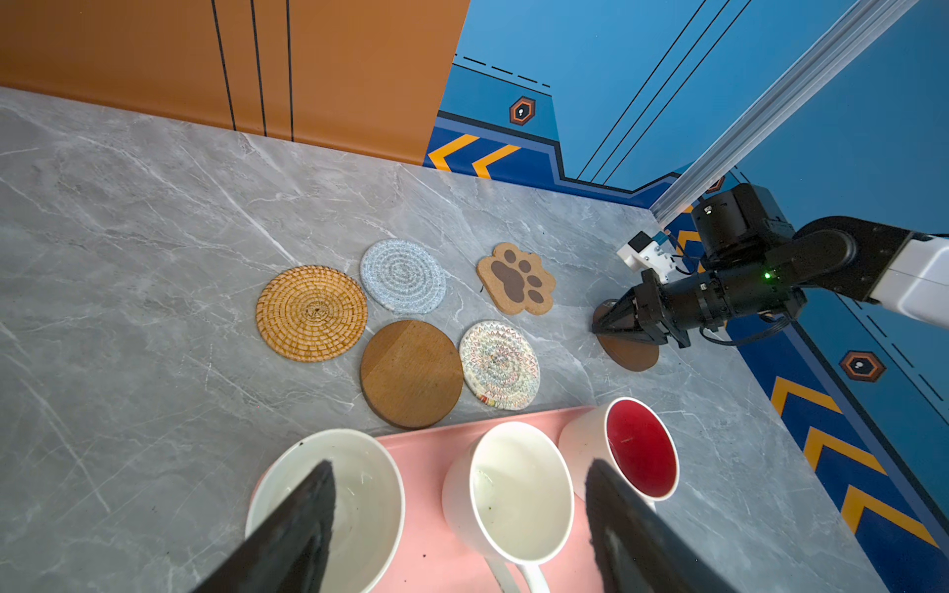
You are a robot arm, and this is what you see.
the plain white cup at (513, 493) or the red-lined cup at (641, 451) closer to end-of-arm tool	plain white cup
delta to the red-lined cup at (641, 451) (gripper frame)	0.191 m right, 0.210 m down, 0.178 m forward
